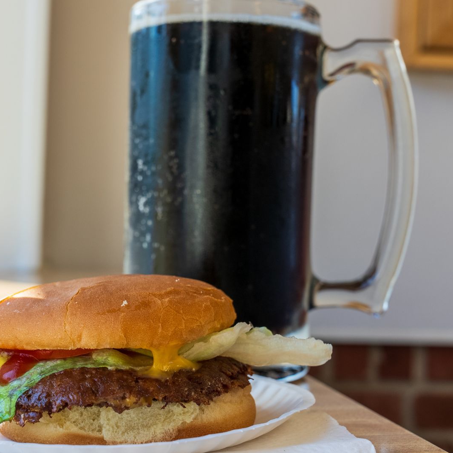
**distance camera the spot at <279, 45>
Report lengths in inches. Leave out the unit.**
20.3

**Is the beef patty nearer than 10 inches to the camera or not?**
no

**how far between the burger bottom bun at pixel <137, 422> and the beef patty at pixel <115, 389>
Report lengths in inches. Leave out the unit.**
0.6

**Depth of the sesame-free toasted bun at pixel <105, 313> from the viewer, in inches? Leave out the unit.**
15.9

